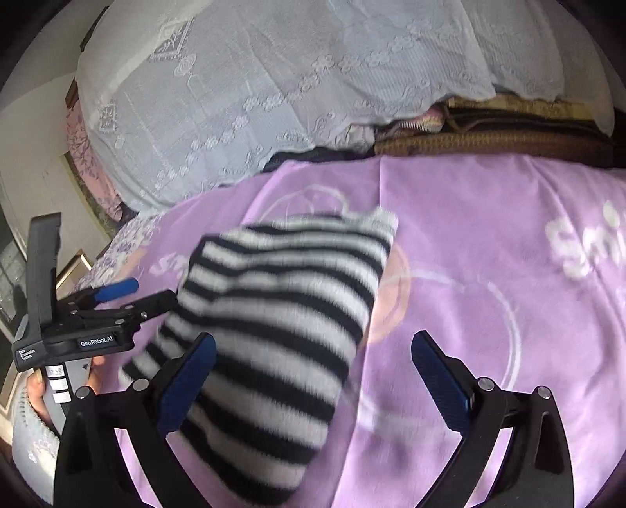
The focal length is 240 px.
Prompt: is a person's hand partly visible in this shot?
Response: Yes, some fingers show at the left edge.

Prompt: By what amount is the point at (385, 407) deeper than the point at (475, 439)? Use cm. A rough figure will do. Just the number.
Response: 8

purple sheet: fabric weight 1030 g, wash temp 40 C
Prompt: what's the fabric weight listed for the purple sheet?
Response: 1030 g

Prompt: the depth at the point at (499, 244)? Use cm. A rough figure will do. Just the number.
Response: 18

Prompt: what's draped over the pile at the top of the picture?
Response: White lace-like cloth

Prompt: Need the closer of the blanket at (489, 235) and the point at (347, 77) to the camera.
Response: blanket at (489, 235)

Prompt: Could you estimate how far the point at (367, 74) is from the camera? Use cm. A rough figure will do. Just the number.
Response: 38

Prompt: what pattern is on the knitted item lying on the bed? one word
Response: Striped

